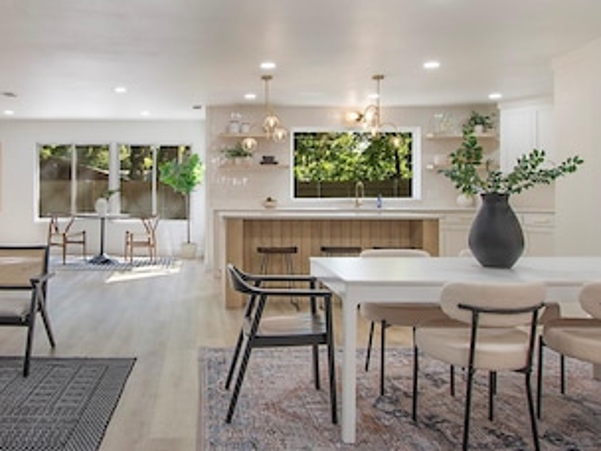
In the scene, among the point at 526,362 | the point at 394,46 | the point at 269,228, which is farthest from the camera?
the point at 269,228

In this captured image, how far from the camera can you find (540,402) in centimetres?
364

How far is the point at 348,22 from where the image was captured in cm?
447

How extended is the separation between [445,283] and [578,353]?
2.32 feet

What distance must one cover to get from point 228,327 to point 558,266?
2668mm

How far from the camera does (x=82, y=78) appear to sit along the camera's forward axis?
626 centimetres

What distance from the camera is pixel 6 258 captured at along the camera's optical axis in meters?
4.43

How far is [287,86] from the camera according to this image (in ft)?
23.2

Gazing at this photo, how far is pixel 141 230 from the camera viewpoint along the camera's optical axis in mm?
10767

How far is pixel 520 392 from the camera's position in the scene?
383cm

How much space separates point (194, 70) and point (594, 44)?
3.58m

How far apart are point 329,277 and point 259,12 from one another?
6.56ft

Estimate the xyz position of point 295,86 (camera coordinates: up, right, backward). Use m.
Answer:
(1.67, -0.09, -7.10)

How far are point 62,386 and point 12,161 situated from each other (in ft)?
26.7

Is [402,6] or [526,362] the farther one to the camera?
[402,6]

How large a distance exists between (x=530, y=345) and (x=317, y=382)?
1.28 meters

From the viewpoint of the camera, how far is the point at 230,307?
20.0 ft

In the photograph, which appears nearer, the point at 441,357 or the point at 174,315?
the point at 441,357

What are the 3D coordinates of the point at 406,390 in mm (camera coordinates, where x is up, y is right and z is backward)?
(-966, 591, -3770)

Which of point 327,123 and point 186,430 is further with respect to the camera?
point 327,123

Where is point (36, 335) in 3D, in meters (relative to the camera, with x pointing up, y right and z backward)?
(-0.92, -2.22, -4.80)

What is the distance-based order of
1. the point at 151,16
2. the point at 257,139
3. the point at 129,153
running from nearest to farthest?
the point at 151,16 < the point at 257,139 < the point at 129,153

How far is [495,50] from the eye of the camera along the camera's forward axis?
18.4ft
